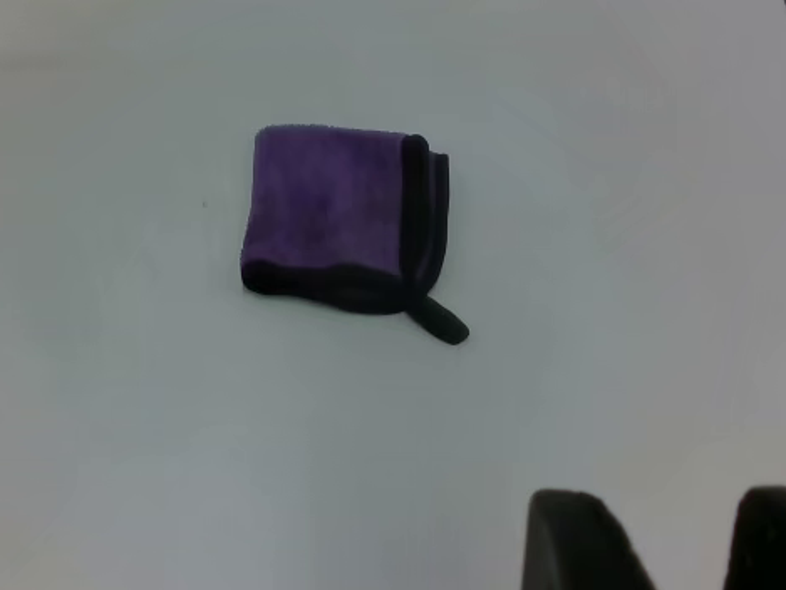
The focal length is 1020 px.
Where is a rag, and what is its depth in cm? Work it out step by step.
Location: (339, 215)
Opposite edges: (248, 216), (446, 241)
Span in the image = √((446 - 248)² + (241 - 216)²) = 200 px
Real span ≈ 11.2 cm
Depth = focal length · real span / span in the image = 1020 · 11.2 / 200 = 57.1 cm
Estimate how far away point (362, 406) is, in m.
0.525
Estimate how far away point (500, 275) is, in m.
0.569
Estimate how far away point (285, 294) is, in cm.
55.9
